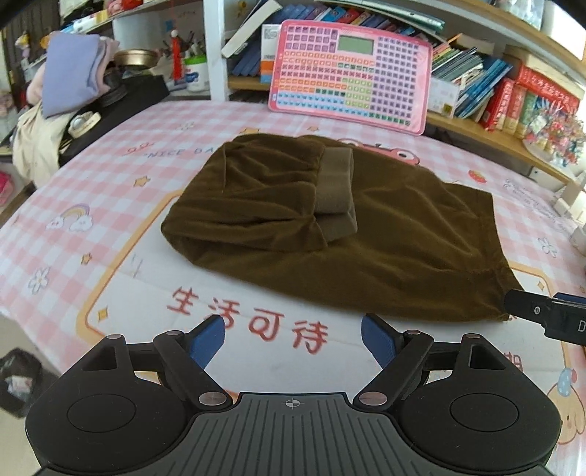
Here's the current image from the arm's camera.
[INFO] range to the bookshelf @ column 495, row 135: 46.0 centimeters
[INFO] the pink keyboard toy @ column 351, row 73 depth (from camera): 44.1 centimeters
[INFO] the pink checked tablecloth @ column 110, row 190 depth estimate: 32.1 centimeters
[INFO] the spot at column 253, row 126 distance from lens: 45.0 centimeters
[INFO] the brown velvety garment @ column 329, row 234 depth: 23.4 centimeters
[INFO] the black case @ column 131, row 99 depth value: 50.3 centimeters
